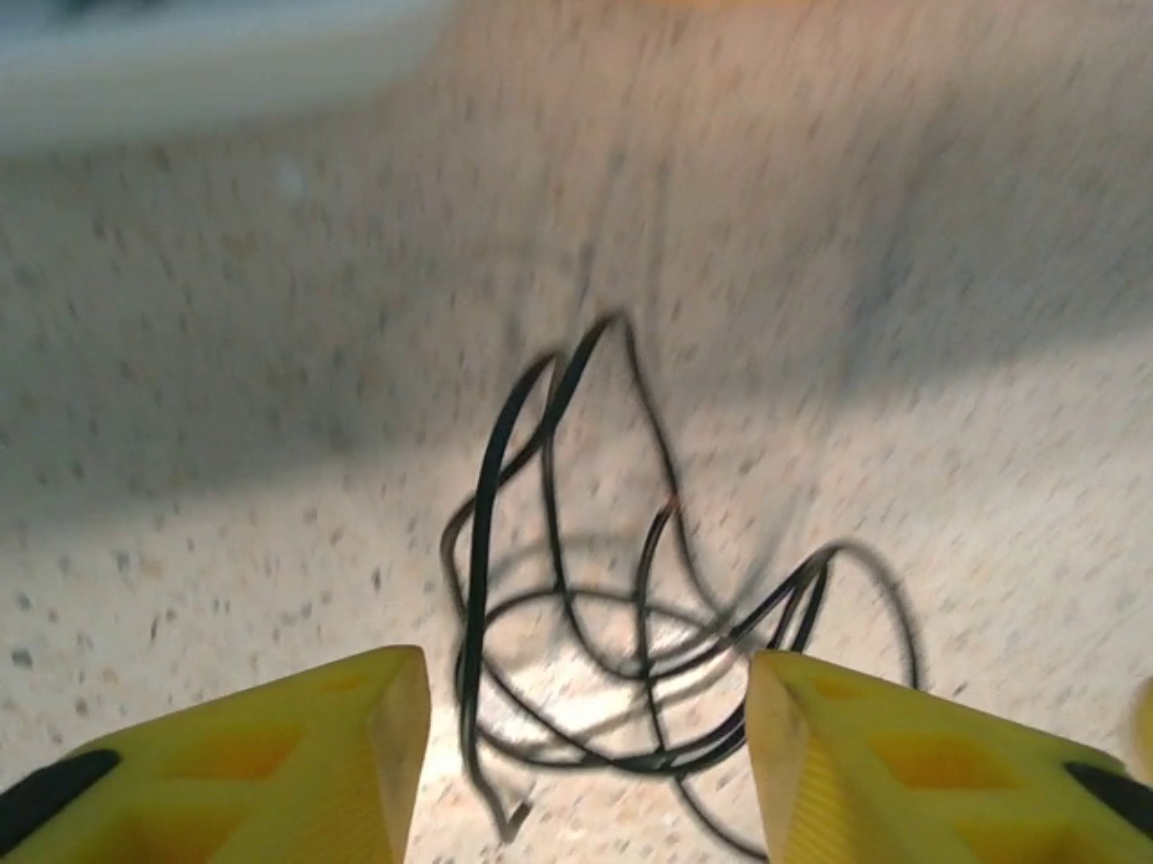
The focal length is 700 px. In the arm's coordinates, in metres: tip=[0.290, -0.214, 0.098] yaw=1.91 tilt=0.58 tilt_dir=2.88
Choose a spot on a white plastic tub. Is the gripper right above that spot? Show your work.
White plastic tub: pixel (101, 76)
Spot straight below the gripper: (467, 567)
Error right in the picture ≈ -0.069 m
Error up in the picture ≈ 0.093 m
Picture right, in the arm's axes = (cos(yaw), sin(yaw)) = (cos(1.91), sin(1.91)) = (-0.333, 0.943)
Picture up, in the arm's axes = (-sin(yaw), cos(yaw)) = (-0.943, -0.333)
Move = error right · picture right + error up · picture up = -0.069 · (-0.333, 0.943) + 0.093 · (-0.943, -0.333) = (-0.065, -0.096) m
Goal = tip + move = (0.290, -0.214) + (-0.065, -0.096) = (0.225, -0.310) m
Distance to move = √((-0.065)² + (-0.096)²) = 0.116 m
Lined up (within 0.02 m)? 0.116 ≥ 0.02, so no
